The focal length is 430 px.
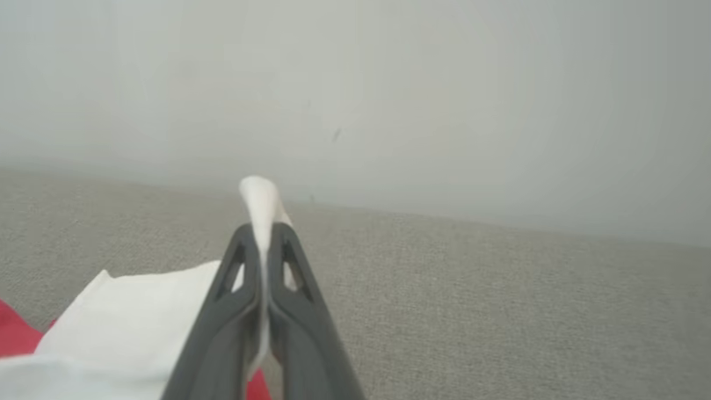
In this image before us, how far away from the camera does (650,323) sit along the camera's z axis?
0.29 metres

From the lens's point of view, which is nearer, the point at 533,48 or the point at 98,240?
the point at 98,240

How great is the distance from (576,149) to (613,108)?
0.150 ft

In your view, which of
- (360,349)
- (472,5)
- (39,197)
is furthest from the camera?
(472,5)

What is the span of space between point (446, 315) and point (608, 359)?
0.290 ft

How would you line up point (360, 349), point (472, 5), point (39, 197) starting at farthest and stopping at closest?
1. point (472, 5)
2. point (39, 197)
3. point (360, 349)

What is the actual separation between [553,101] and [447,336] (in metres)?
0.26

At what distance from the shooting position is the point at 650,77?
1.306 ft

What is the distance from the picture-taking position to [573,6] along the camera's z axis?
375 millimetres

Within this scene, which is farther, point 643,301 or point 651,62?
point 651,62

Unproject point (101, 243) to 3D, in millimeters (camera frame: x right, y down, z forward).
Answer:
(-168, 30, 264)

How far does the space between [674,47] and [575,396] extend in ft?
0.99

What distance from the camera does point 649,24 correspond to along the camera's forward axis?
375mm

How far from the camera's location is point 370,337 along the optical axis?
0.810ft

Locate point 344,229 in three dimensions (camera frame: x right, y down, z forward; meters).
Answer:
(-0.008, 0.022, 0.321)

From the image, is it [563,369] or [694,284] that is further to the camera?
[694,284]

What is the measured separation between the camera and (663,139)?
42.7 centimetres

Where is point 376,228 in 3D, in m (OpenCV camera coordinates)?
(0.015, 0.021, 0.329)

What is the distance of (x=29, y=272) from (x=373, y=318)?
211mm

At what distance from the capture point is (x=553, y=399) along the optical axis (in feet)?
0.77

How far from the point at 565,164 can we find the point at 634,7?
14.4cm

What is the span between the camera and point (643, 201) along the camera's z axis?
18.18 inches

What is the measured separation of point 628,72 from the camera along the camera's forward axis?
399 mm
